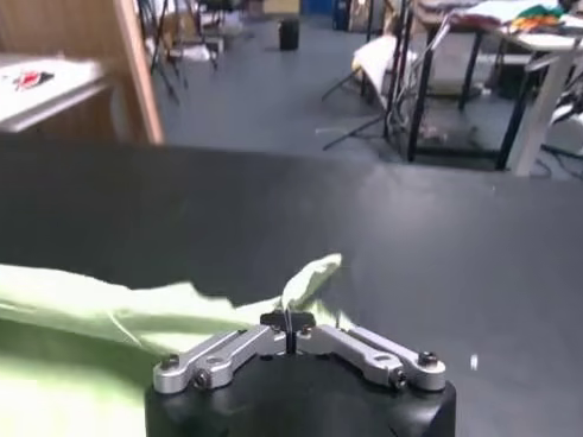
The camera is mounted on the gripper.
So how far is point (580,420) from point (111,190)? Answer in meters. 0.518 meters
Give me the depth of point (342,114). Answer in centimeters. 308.3 centimeters
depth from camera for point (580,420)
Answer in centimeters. 26.2 centimeters
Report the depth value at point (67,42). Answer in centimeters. 139.4 centimeters
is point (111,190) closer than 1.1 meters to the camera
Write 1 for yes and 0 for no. 1
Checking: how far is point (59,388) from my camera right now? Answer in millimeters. 260 millimeters
